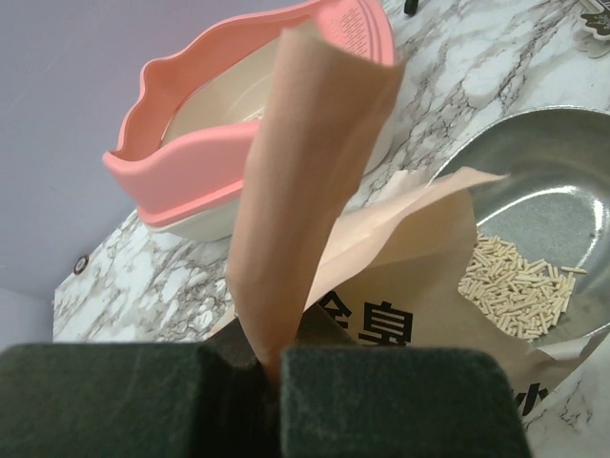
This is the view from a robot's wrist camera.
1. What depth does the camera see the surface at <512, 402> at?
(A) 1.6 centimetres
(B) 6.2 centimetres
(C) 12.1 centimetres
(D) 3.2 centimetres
D
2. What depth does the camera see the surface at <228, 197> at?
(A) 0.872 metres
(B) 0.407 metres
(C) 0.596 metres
B
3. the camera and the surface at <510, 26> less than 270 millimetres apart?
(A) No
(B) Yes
A
